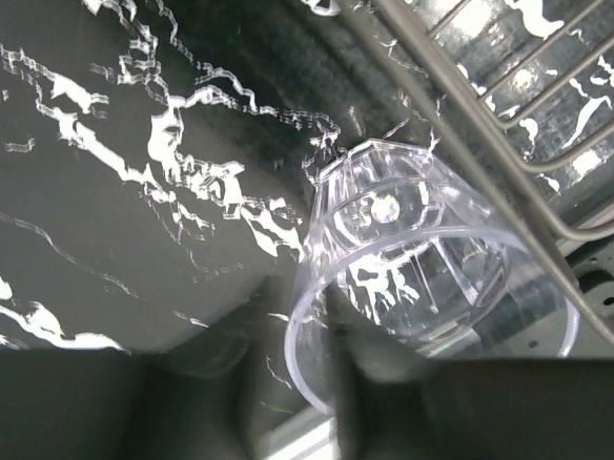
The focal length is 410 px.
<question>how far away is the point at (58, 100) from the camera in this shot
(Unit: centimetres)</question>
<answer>16.7 centimetres</answer>
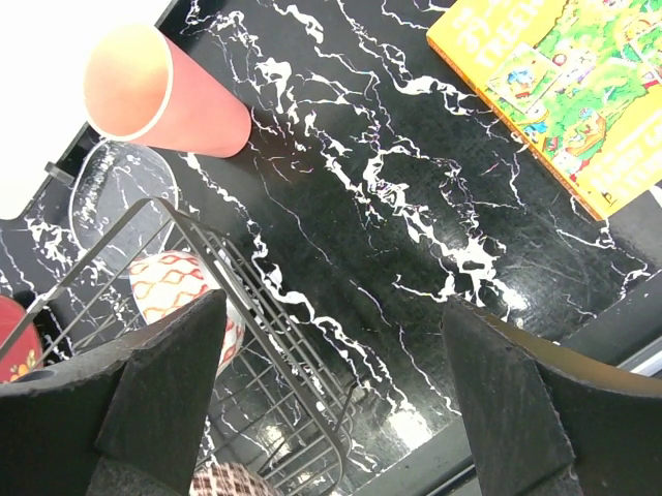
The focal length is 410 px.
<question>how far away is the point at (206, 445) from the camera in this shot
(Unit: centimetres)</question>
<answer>42.3 centimetres</answer>
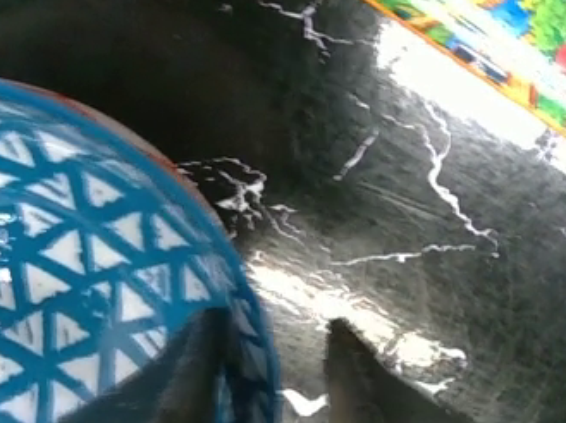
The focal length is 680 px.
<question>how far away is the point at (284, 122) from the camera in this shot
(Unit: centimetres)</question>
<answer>15.9 centimetres</answer>
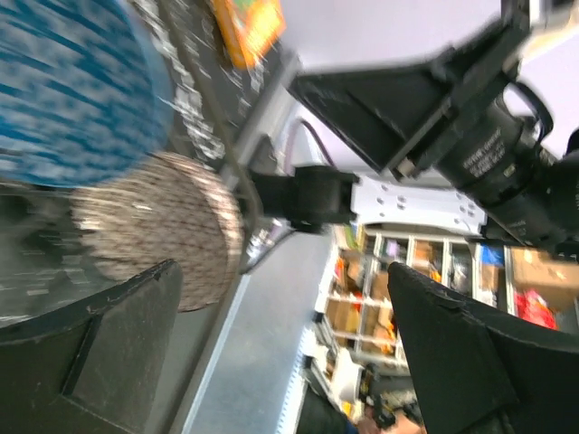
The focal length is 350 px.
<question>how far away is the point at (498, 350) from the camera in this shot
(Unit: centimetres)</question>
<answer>7.2 centimetres</answer>
